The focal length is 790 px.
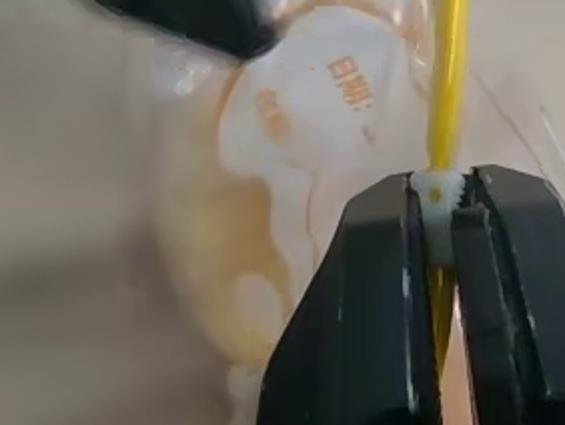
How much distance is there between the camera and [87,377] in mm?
148

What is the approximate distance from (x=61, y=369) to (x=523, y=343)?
101 millimetres

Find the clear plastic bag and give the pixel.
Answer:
(321, 85)

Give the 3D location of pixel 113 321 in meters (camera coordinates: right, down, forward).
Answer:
(-0.031, 0.020, 0.155)

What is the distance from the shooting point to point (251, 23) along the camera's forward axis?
0.339 ft

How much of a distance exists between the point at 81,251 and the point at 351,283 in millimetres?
97

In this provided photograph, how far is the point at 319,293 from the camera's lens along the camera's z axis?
7.3 centimetres

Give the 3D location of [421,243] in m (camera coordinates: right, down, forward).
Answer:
(0.014, 0.003, 0.080)

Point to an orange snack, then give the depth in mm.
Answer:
[263,195], 151 mm

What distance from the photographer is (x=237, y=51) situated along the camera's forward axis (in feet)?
0.355

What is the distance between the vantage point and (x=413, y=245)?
7.8 cm

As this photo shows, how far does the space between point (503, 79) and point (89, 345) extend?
18.2 centimetres

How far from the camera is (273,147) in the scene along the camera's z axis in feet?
0.495

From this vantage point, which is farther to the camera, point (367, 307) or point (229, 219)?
point (229, 219)

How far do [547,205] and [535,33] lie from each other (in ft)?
0.814

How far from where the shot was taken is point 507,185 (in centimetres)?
8.3

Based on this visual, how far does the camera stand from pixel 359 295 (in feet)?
0.233
